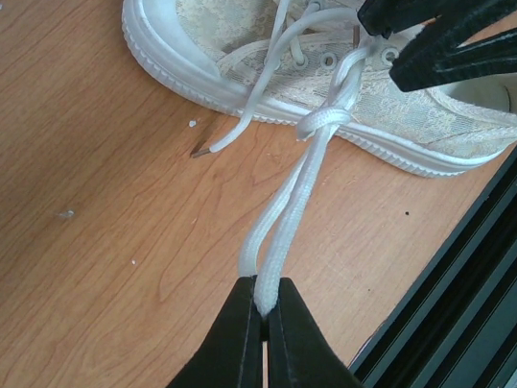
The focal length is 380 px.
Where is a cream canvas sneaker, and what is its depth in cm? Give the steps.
Location: (246, 33)
Edges: (124, 5), (493, 157)
Size in the image = sqrt((493 - 124)**2 + (157 - 5)**2) = 399 px
Physical size ~ 23.0 cm
Distance from the camera = focal length * physical size / size in the image = 380 * 23.0 / 399 = 21.9 cm
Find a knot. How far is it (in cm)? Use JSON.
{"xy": [325, 116], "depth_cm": 11.7}
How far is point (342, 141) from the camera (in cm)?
26.0
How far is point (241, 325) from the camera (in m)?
0.07
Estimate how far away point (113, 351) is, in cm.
22.9
